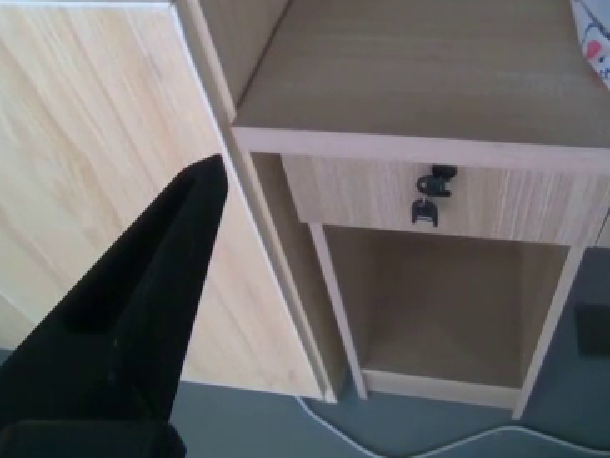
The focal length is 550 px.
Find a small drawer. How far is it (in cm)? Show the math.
Pixel: (537, 207)
Endpoints: (291, 190), (606, 211)
Span in the image = √((606 - 291)² + (211 - 190)²) = 316 px
Physical span ≈ 28.7 cm
Depth = focal length × physical span / span in the image = 550 × 28.7 / 316 = 50.0 cm
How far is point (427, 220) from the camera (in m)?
0.50
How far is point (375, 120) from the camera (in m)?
0.45
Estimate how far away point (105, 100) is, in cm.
44.7
